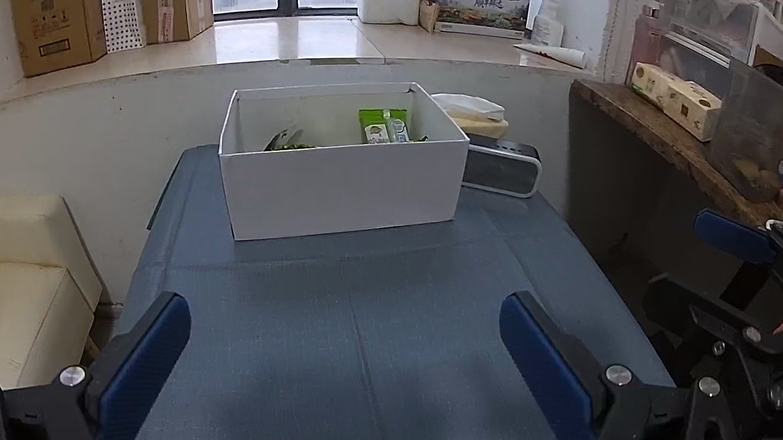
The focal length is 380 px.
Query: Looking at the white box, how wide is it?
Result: 11.1 inches
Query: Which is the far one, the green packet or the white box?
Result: the green packet
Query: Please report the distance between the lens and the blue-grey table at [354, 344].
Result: 13.0 inches
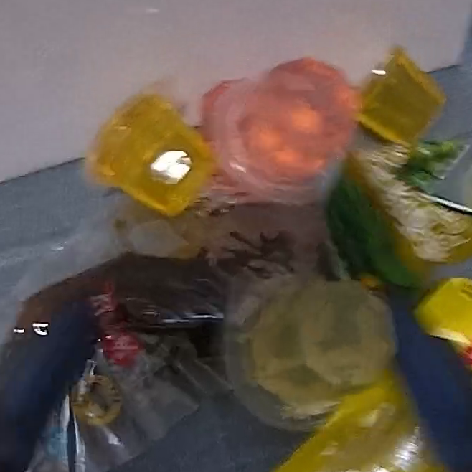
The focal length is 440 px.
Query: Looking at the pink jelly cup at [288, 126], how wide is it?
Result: 1.9 inches
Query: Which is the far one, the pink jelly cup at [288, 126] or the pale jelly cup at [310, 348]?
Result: the pink jelly cup
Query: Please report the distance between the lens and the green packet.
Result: 4.7 inches
